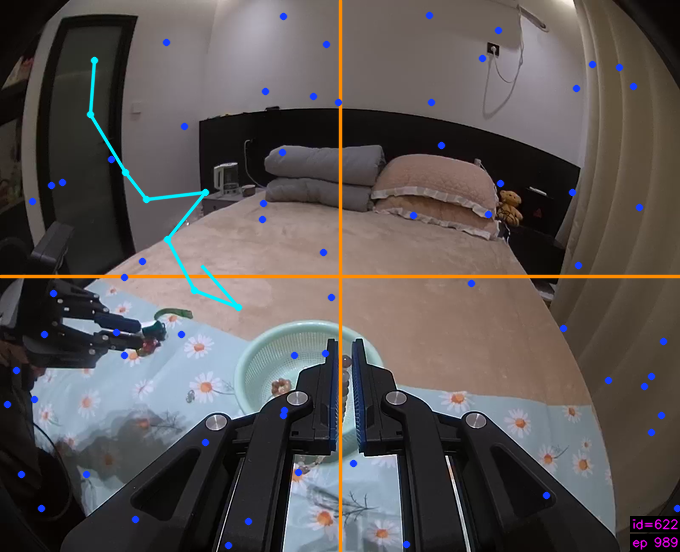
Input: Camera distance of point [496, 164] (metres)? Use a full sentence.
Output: Measured from the camera, point [496, 164] is 1.31 m away.
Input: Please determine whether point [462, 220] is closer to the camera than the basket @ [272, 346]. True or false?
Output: false
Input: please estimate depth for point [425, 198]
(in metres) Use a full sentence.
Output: From the look of it, point [425, 198] is 1.24 m from the camera.
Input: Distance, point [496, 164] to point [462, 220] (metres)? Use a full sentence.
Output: The real-world distance between point [496, 164] and point [462, 220] is approximately 0.58 m.
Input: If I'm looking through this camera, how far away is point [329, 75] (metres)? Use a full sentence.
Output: The distance from the camera to point [329, 75] is 1.39 m.
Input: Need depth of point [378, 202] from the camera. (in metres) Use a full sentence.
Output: The distance between the camera and point [378, 202] comes out to 1.33 m.
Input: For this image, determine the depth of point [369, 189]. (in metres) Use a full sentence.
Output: The picture puts point [369, 189] at a depth of 1.31 m.
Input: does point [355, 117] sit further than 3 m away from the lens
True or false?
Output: false
